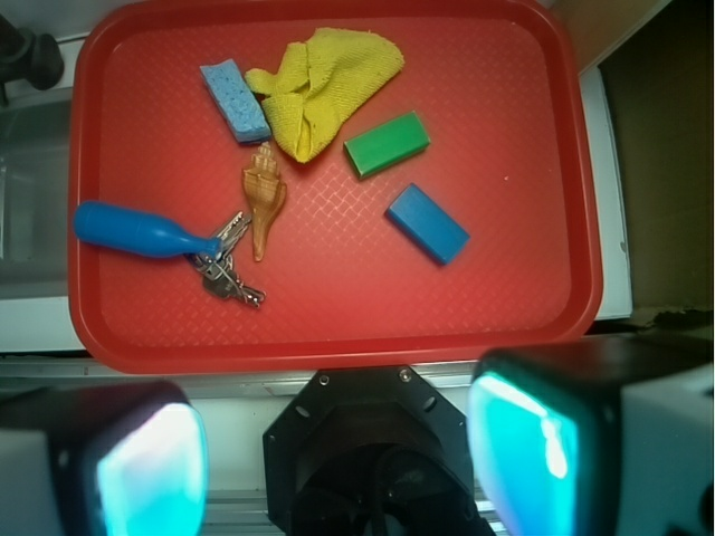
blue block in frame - Yes.
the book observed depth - Not in frame.
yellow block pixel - Not in frame.
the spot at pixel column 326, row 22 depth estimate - 29.7 centimetres.
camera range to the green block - 27.4 centimetres.
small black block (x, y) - No small black block in this image.
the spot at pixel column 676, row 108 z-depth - 23.8 centimetres.
